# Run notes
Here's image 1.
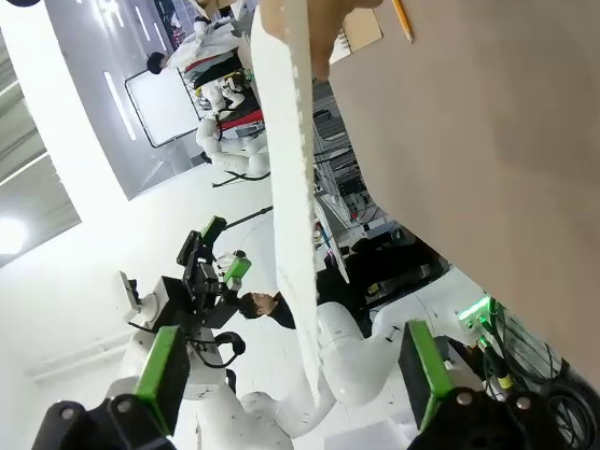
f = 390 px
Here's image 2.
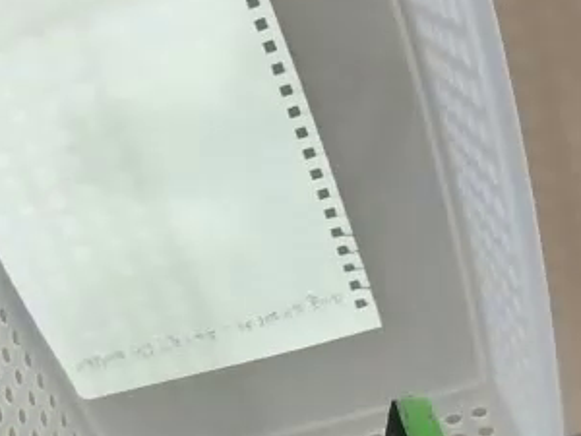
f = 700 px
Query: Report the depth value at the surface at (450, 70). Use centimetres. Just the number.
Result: 21.8
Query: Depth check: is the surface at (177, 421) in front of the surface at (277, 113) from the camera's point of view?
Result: No
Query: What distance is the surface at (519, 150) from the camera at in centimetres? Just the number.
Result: 18.5
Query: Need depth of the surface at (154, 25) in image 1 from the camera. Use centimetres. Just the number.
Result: 502.2
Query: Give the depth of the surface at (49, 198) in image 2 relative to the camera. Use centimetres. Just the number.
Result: 26.6
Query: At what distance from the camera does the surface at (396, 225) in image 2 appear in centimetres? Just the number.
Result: 27.6
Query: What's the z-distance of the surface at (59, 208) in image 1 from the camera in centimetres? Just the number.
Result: 366.3
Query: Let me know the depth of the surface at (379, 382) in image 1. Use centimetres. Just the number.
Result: 73.9
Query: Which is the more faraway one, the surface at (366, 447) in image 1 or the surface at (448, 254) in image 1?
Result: surface at (366, 447) in image 1
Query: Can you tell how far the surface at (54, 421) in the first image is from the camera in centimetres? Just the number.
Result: 7.7
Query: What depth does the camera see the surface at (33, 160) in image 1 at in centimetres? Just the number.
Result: 343.3
